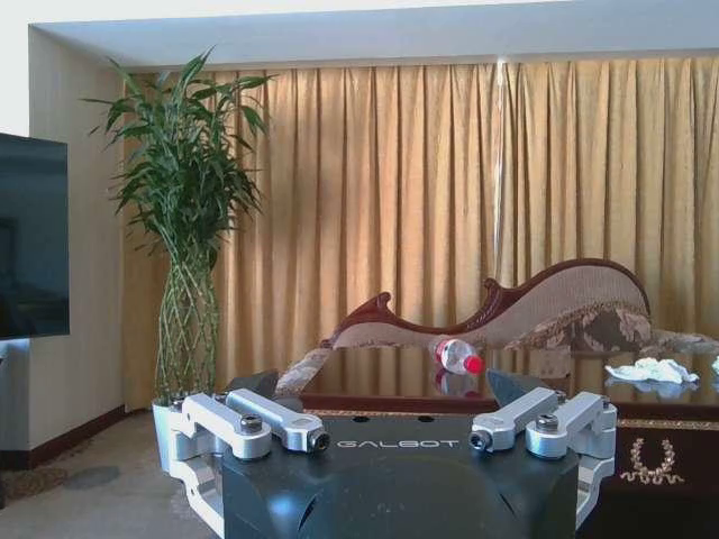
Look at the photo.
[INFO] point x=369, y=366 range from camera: 0.97 metres
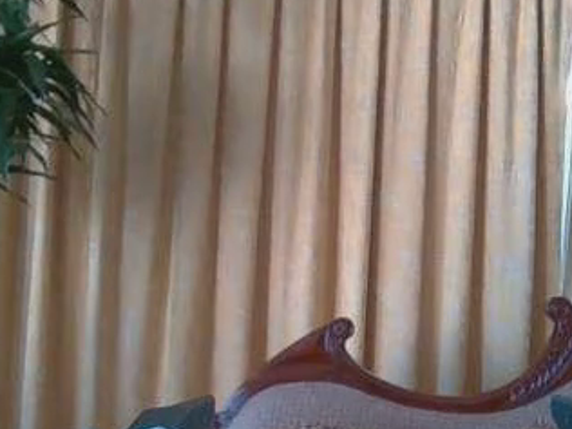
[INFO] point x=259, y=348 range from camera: 2.34 metres
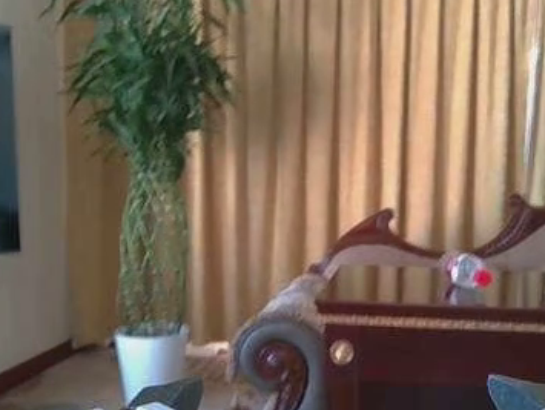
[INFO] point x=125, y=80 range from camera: 2.56 metres
